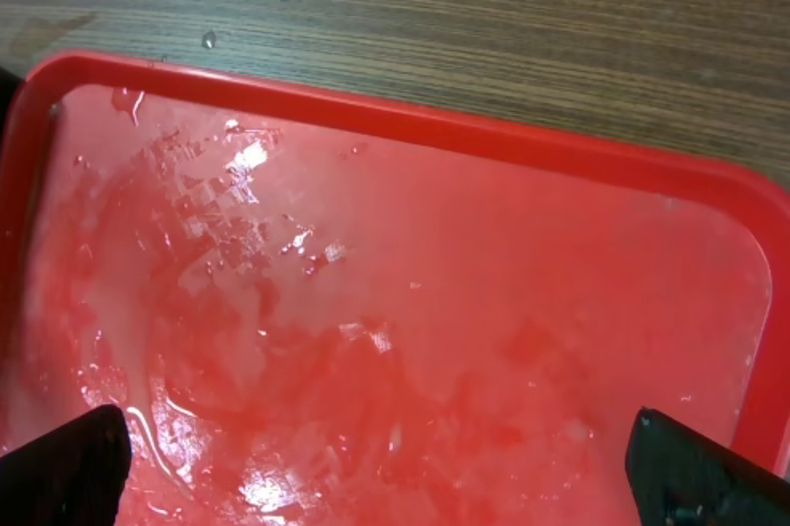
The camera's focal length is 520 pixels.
how far the red tray @ (x=380, y=294) from gripper fingers
About 15.1cm.
